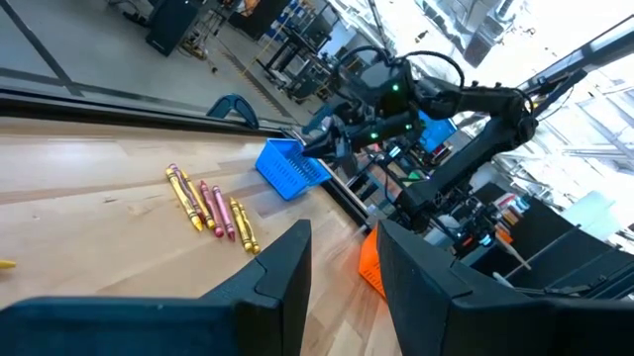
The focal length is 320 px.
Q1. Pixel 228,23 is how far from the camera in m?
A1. 4.97 meters or so.

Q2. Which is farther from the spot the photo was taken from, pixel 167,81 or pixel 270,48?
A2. I'd go with pixel 270,48.

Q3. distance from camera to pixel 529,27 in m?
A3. It's roughly 3.23 meters from the lens.

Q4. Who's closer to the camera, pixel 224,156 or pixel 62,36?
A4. It's pixel 224,156.

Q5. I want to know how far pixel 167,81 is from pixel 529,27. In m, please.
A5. About 3.53 meters.

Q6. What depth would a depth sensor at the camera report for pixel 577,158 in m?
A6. The camera is 3.71 meters from pixel 577,158.

